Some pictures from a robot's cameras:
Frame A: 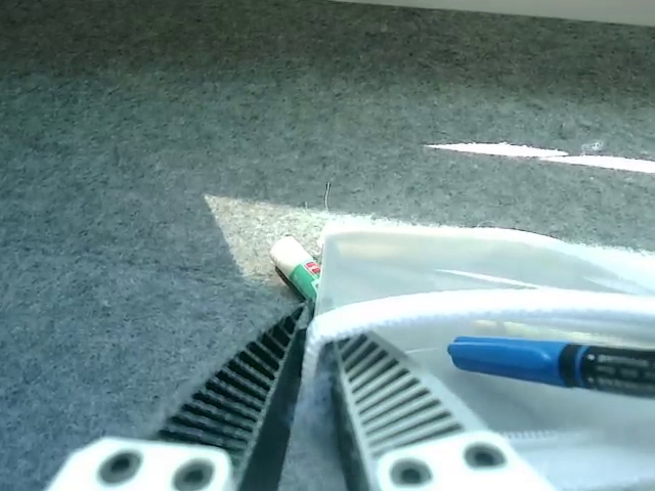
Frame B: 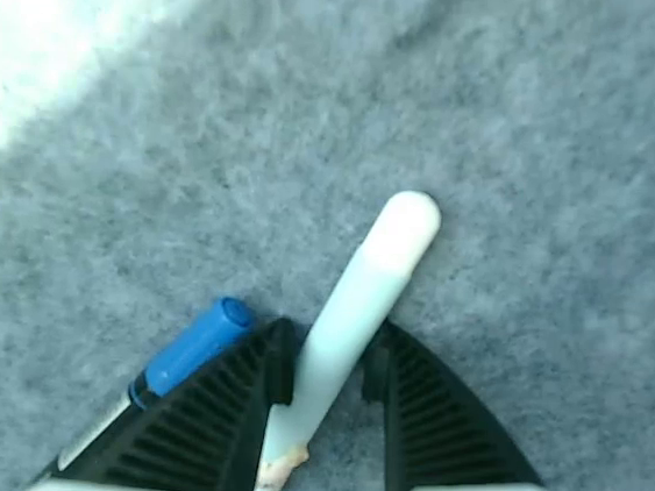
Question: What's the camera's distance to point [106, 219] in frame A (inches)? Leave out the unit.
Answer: 12.7

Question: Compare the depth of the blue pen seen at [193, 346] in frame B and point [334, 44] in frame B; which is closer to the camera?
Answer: point [334, 44] in frame B

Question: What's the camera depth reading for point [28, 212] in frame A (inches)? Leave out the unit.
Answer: 12.9

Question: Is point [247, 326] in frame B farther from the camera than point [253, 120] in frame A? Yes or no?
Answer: no

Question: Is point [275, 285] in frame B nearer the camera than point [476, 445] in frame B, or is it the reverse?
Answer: point [476, 445] in frame B

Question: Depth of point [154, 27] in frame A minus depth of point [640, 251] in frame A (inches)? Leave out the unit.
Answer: 5.0

